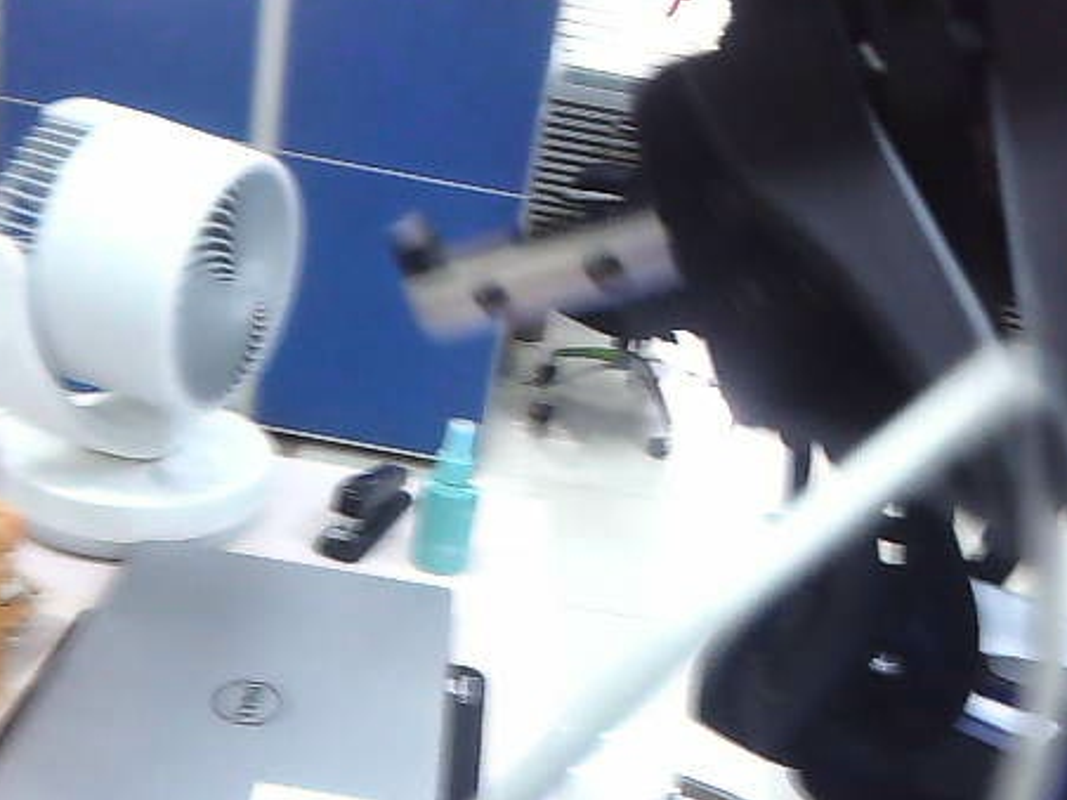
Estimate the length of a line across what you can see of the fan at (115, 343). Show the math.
True size: about 31.1 cm
Endpoints: (87, 554), (146, 114)
Apparent size = sqrt((146 - 87)^2 + (554 - 114)^2) = 444 px
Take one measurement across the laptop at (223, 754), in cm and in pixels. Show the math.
True size: about 22.7 cm
Endpoints: (16, 723), (438, 786)
Apparent size = sqrt((438 - 16)^2 + (786 - 723)^2) = 427 px
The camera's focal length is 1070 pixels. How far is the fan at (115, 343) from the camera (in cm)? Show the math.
Depth = focal length * true size / apparent size = 1070 * 31.1 / 444 = 74.9 cm
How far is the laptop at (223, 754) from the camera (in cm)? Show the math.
Depth = focal length * true size / apparent size = 1070 * 22.7 / 427 = 56.9 cm
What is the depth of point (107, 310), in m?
0.697
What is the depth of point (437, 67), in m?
2.491
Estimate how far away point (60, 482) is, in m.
0.766
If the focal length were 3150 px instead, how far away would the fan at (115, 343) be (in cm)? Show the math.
Depth = focal length * true size / apparent size = 3150 * 31.1 / 444 = 220.6 cm
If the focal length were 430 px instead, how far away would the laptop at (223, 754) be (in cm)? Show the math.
Depth = focal length * true size / apparent size = 430 * 22.7 / 427 = 22.9 cm
